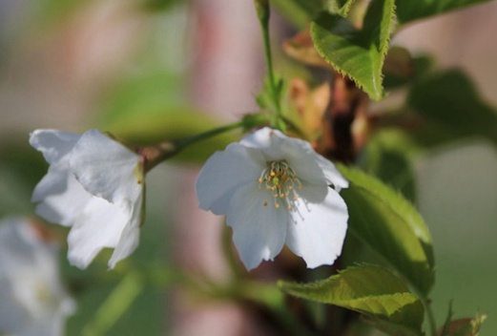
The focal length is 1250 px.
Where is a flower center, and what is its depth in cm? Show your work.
Location: (280, 183)
Endpoints: (271, 161), (291, 209)
Span in pixels = √((291 − 271)² + (209 − 161)²) = 52 px
Actual span ≈ 1.1 cm
Depth = focal length × actual span ÷ span in pixels = 1250 × 1.1 ÷ 52 = 26.4 cm
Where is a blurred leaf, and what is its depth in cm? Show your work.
Location: (158, 115)
Endpoints: (108, 95), (232, 141)
Span in pixels = √((232 − 108)² + (141 − 95)²) = 132 px
Actual span ≈ 3.7 cm
Depth = focal length × actual span ÷ span in pixels = 1250 × 3.7 ÷ 132 = 35.0 cm
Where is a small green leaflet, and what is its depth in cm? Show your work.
Location: (365, 295)
Endpoints: (279, 282), (423, 308)
Span in pixels = √((423 − 279)² + (308 − 282)²) = 146 px
Actual span ≈ 2.8 cm
Depth = focal length × actual span ÷ span in pixels = 1250 × 2.8 ÷ 146 = 24.0 cm
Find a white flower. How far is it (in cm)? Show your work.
Location: (277, 199)
Endpoints: (210, 158), (343, 239)
Span in pixels = √((343 − 210)² + (239 − 158)²) = 156 px
Actual span ≈ 3.2 cm
Depth = focal length × actual span ÷ span in pixels = 1250 × 3.2 ÷ 156 = 25.6 cm
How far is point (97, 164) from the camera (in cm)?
25.0
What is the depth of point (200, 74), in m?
0.42
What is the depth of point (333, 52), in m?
0.24
